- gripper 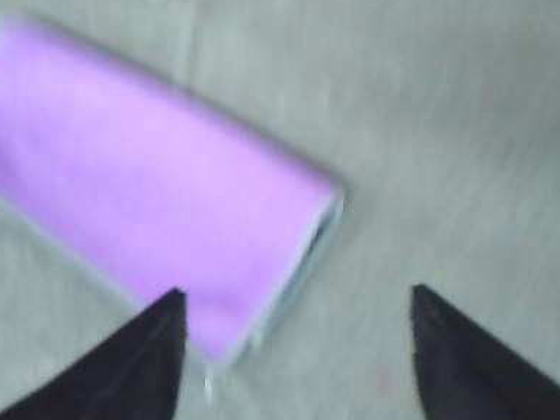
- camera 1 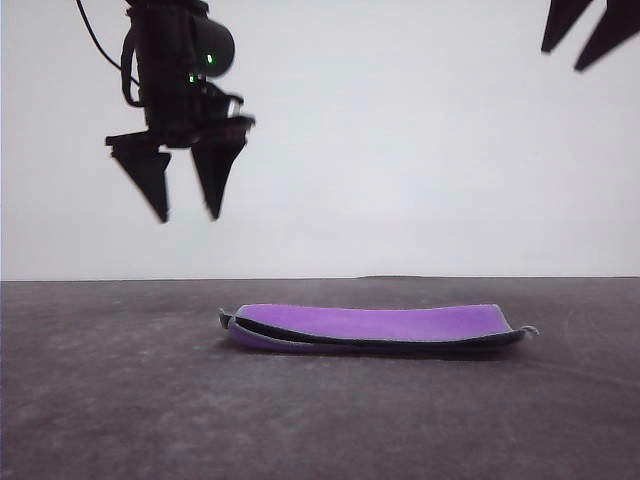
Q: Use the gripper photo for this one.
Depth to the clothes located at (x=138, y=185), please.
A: ~39.6 cm
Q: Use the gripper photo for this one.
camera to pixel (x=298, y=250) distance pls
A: ~36.1 cm
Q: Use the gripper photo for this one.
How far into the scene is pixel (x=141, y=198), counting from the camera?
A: ~39.5 cm
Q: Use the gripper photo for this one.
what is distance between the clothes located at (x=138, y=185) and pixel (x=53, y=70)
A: ~9.0 cm
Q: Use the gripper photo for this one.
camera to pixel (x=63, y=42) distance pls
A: ~40.6 cm
